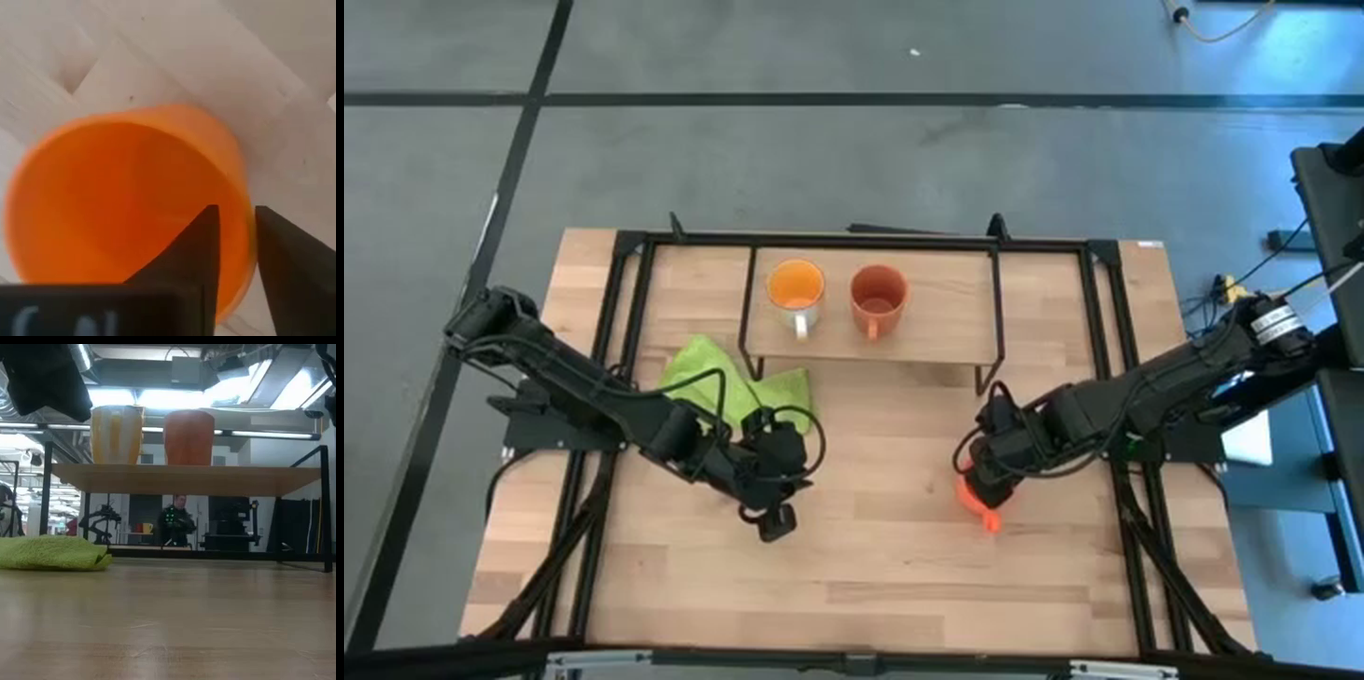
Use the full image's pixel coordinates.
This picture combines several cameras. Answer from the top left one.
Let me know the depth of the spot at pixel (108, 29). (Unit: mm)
The camera is 198 mm from the spot at pixel (108, 29).
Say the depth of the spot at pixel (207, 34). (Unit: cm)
About 18.5 cm.
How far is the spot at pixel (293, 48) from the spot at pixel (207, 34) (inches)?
It comes to 2.1 in.
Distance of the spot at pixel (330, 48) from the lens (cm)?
Roughly 17.1 cm from the viewpoint.
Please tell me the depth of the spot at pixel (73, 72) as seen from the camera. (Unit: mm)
Close to 211 mm.
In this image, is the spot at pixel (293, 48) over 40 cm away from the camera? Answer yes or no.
No
